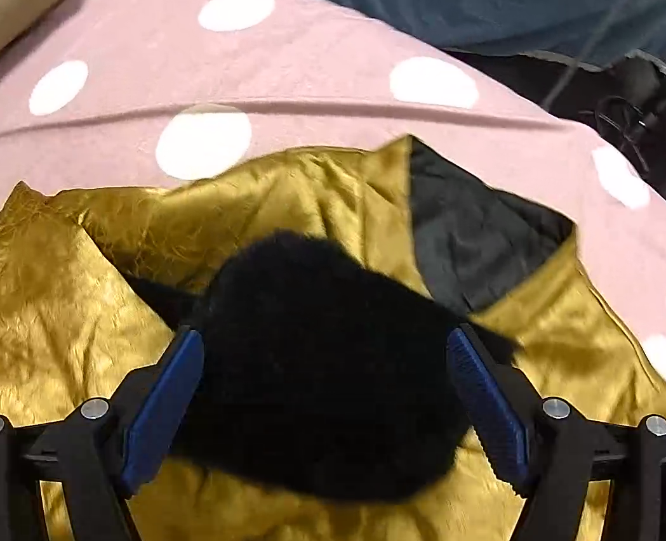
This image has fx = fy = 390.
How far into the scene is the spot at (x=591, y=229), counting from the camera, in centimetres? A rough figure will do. 25
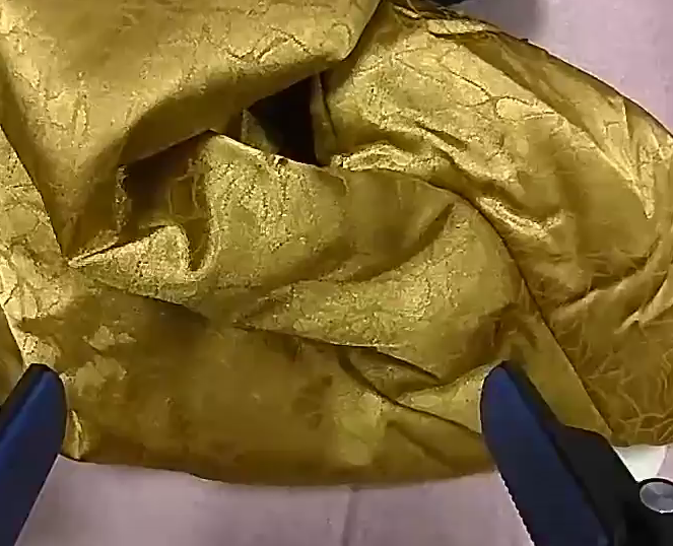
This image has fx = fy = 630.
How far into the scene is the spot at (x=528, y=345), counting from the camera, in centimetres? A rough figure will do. 24
